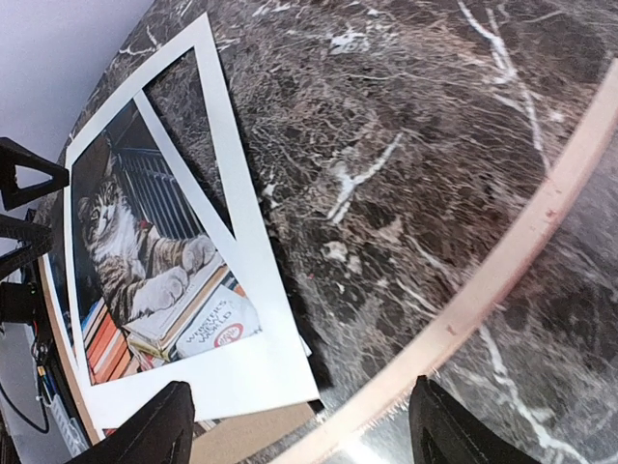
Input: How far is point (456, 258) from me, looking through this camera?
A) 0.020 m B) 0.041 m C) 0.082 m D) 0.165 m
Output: D)
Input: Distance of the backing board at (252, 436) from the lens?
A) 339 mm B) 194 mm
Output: B)
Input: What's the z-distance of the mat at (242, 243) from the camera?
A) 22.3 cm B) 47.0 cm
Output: A)
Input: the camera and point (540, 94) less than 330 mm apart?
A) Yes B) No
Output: A)
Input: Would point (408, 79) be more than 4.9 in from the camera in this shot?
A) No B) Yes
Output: B)
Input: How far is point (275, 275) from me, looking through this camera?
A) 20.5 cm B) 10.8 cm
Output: A)
